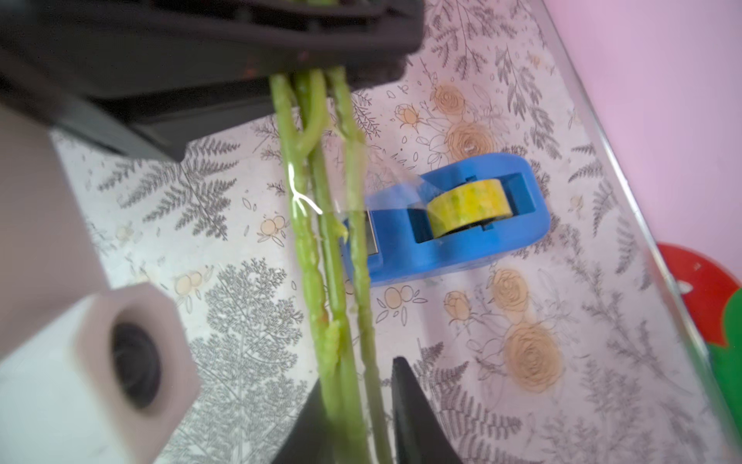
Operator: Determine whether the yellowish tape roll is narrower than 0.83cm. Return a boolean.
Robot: False
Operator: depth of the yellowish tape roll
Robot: 13.1cm.
